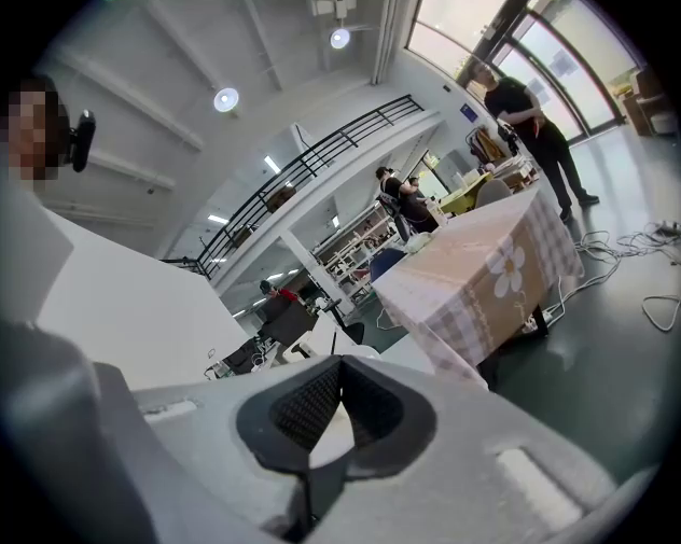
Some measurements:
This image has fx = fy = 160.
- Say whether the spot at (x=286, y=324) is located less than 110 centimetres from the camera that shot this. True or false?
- False
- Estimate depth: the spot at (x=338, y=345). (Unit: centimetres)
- 71.1 centimetres
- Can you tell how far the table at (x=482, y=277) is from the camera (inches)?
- 12.9 inches
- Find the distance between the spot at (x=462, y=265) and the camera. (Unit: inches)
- 16.0 inches
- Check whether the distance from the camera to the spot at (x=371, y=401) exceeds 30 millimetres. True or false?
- True
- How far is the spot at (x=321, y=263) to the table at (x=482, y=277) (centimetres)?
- 332.9 centimetres
